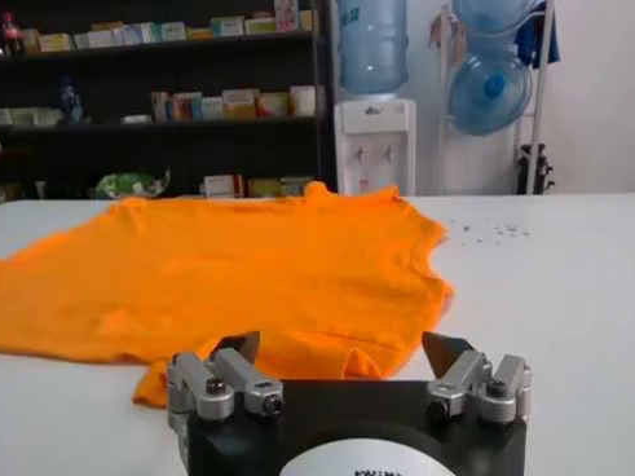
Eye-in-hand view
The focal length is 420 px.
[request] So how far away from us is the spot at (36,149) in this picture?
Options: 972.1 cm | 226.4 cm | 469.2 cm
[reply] 226.4 cm
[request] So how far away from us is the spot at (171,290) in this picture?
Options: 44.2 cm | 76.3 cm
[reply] 44.2 cm
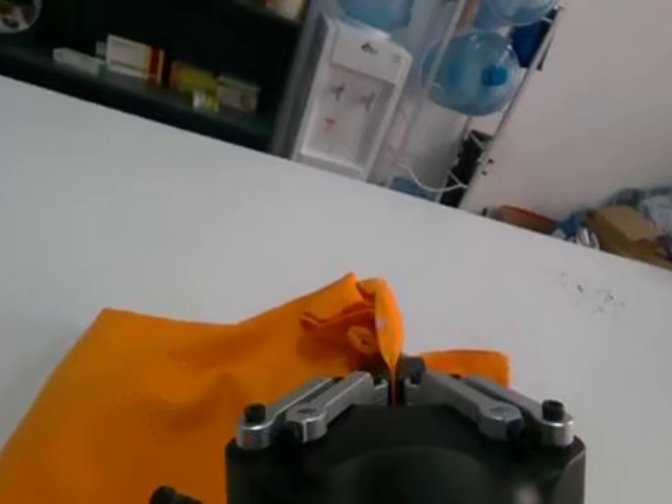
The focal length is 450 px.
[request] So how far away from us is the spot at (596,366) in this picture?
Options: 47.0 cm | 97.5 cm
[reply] 47.0 cm
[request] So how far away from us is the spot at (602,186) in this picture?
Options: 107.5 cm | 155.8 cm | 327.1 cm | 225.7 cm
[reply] 225.7 cm
